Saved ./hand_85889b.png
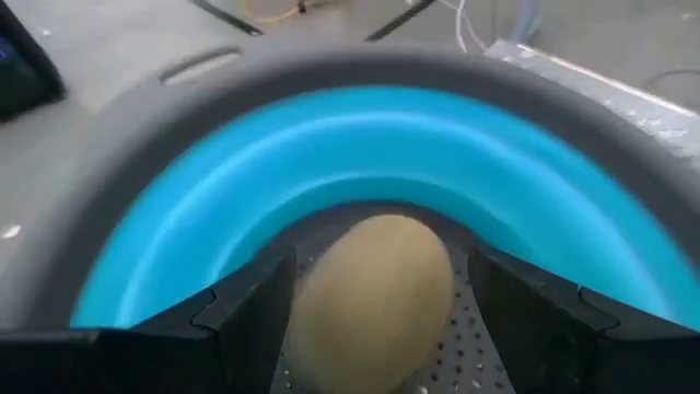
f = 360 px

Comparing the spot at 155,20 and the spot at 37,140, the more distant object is the spot at 155,20.
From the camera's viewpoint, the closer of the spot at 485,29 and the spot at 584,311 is the spot at 584,311.
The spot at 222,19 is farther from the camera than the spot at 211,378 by 2.07 m.
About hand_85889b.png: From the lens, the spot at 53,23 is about 2.05 m away.
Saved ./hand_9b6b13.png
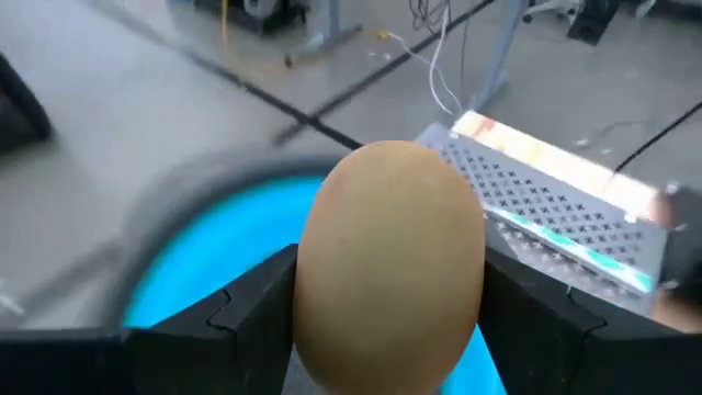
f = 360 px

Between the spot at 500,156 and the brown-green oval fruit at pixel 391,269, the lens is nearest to the brown-green oval fruit at pixel 391,269.
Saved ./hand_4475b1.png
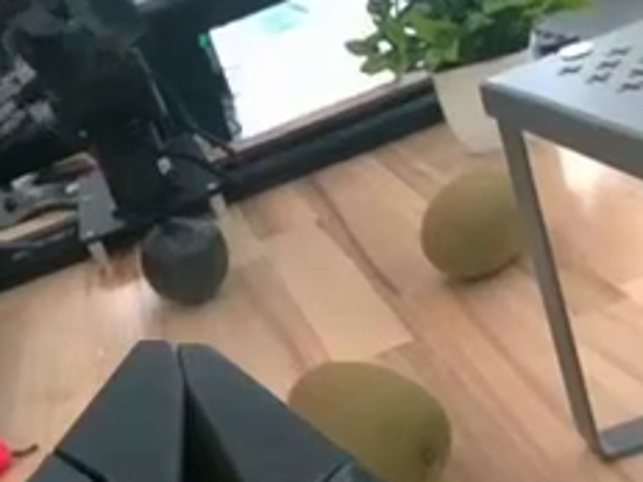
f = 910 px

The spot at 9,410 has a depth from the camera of 0.54 m.
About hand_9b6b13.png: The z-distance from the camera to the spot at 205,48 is 2.46 m.
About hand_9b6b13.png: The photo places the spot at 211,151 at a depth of 1.79 m.
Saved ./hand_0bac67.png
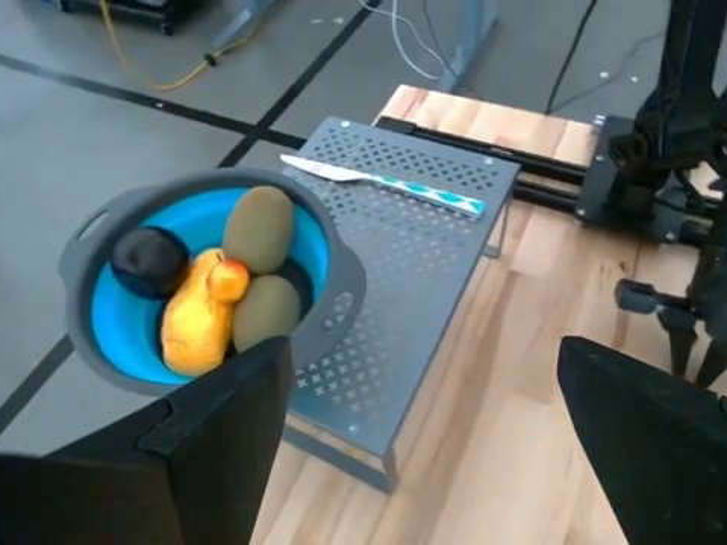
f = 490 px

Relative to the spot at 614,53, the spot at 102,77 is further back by 0.36 m.
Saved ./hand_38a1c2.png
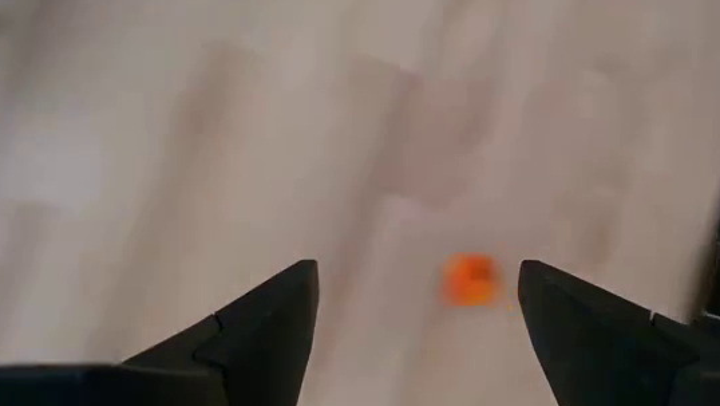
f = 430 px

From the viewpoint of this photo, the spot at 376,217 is 0.28 m away.
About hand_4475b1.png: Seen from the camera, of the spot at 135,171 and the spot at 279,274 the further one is the spot at 135,171.
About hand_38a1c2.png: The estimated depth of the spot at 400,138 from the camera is 0.28 m.
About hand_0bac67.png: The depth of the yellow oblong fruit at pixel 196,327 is 0.36 m.
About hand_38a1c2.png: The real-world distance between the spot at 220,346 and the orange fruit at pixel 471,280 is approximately 0.22 m.
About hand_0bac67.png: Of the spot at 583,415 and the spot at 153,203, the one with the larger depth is the spot at 153,203.
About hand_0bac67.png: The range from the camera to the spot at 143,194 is 0.40 m.
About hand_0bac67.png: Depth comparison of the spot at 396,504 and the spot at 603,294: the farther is the spot at 603,294.
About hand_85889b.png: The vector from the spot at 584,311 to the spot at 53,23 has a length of 2.87 m.
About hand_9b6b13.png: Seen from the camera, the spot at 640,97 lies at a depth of 2.20 m.
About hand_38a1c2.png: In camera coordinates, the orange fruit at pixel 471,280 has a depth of 0.27 m.
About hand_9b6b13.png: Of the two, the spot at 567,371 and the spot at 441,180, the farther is the spot at 441,180.
